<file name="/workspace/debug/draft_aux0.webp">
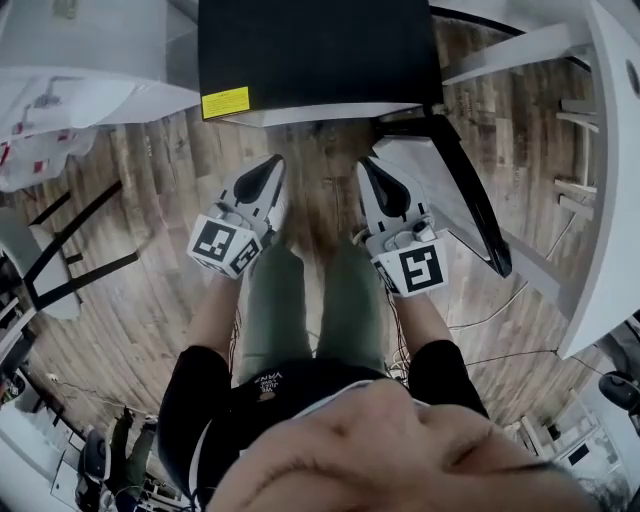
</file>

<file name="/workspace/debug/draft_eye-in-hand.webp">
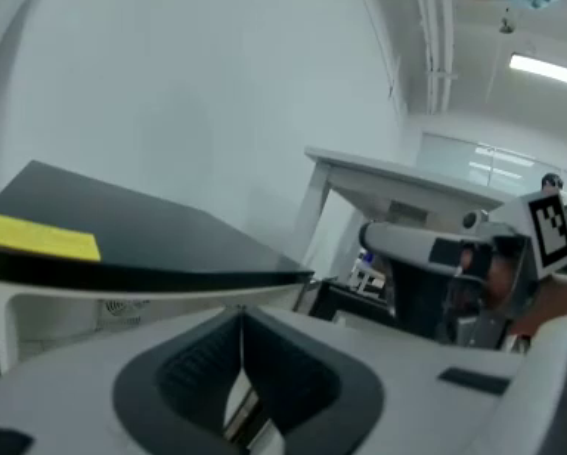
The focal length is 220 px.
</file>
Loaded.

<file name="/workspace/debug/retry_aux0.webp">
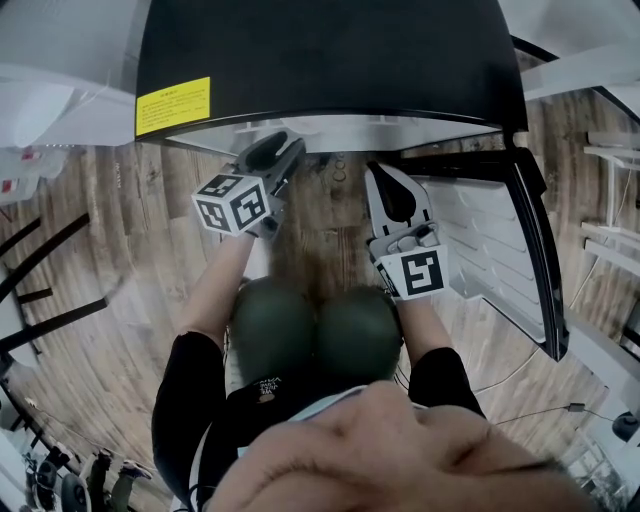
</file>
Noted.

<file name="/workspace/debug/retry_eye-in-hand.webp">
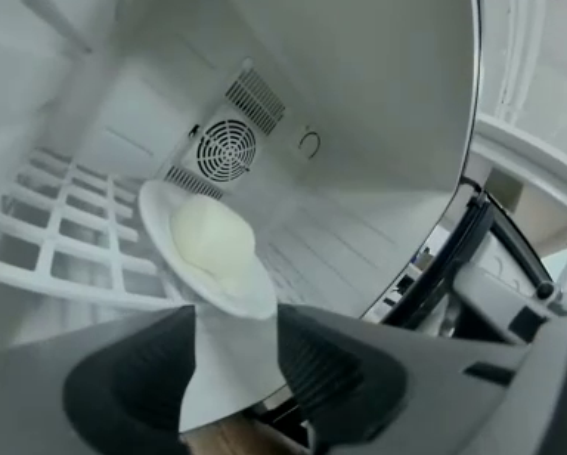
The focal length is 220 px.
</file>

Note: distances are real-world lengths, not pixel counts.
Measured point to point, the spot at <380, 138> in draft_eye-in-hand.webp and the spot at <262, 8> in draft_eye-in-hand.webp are 188.9 centimeters apart.
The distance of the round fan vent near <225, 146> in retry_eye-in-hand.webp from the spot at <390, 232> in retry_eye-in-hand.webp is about 24.6 centimeters.
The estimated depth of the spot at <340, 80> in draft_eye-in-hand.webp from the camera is 113.6 centimeters.
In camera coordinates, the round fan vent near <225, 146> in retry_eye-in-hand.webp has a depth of 23.9 centimeters.
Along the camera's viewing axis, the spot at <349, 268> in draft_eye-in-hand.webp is 101.4 centimeters out.
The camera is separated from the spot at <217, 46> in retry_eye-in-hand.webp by 17.5 centimeters.
